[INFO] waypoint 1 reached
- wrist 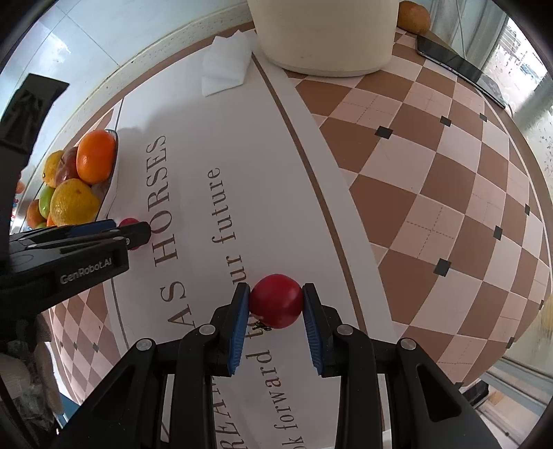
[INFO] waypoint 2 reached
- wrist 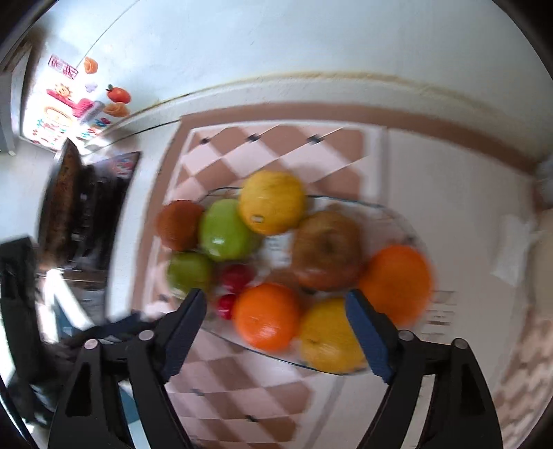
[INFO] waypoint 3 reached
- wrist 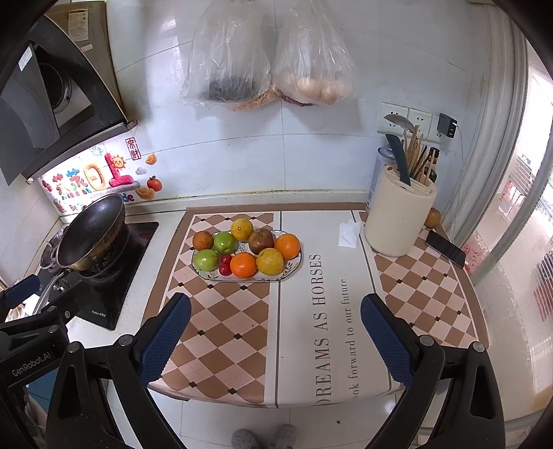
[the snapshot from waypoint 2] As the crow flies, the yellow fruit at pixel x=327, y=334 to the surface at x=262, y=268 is 10.7 cm.
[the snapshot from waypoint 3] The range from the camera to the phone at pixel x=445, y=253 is 49.0 cm.
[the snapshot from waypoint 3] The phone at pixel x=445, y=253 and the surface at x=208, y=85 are 74.4 cm apart.
